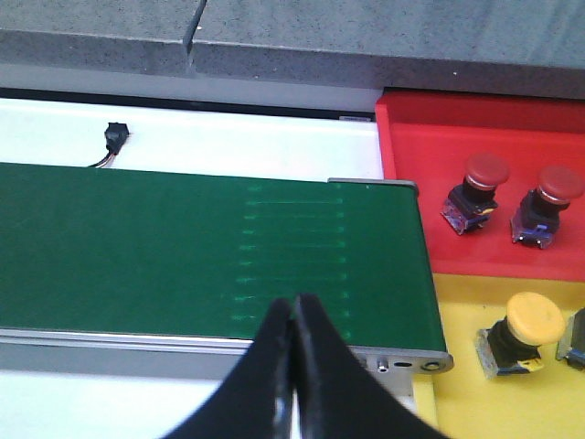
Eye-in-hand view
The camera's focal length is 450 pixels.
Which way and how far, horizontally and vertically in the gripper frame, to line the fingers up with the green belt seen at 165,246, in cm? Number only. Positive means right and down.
[-9.8, 7.5]
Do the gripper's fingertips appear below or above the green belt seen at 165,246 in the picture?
below
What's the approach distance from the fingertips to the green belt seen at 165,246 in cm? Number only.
21.0
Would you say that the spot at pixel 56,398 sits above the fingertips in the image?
no
